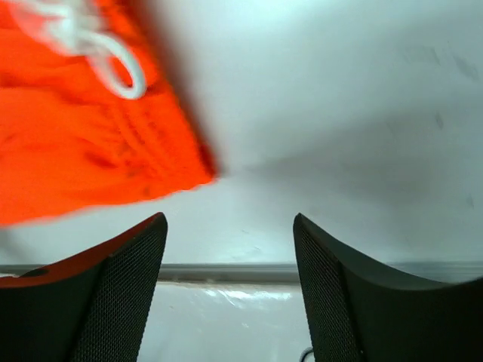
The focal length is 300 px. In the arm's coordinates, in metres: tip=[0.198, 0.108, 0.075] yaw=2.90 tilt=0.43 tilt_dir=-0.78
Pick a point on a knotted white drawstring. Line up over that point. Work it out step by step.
Knotted white drawstring: at (71, 29)
Spot straight below the gripper: (267, 156)
Gap right in the picture ≈ -0.106 m
Gap up in the picture ≈ 0.074 m
Picture right, in the arm's axes = (cos(yaw), sin(yaw)) = (cos(2.90), sin(2.90)) = (-0.971, 0.239)
Picture up, in the arm's axes = (-sin(yaw), cos(yaw)) = (-0.239, -0.971)
Move = gap right × picture right + gap up × picture up = -0.106 × (-0.971, 0.239) + 0.074 × (-0.239, -0.971) = (0.085, -0.097) m
Target = tip + move = (0.198, 0.108) + (0.085, -0.097) = (0.283, 0.011) m
Length of the move = √(0.085² + (-0.097)²) = 0.129 m
Lined up already (within 0.02 m)? 0.129 ≥ 0.02, so no
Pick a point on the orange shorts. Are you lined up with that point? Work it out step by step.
Orange shorts: at (81, 146)
Spot straight below the gripper: (267, 156)
Gap right in the picture ≈ -0.143 m
Gap up in the picture ≈ -0.012 m, after correcting for the viewing angle (in raw pixels, the point is above the landing spot)
Picture right, in the arm's axes = (cos(yaw), sin(yaw)) = (cos(2.90), sin(2.90)) = (-0.971, 0.239)
Picture up, in the arm's axes = (-sin(yaw), cos(yaw)) = (-0.239, -0.971)
Move = gap right × picture right + gap up × picture up = -0.143 × (-0.971, 0.239) + (-0.012) × (-0.239, -0.971) = (0.142, -0.023) m
Target = tip + move = (0.198, 0.108) + (0.142, -0.023) = (0.340, 0.085) m
Length of the move = √(0.142² + (-0.023)²) = 0.144 m
Lined up (within 0.02 m)? 0.144 ≥ 0.02, so no
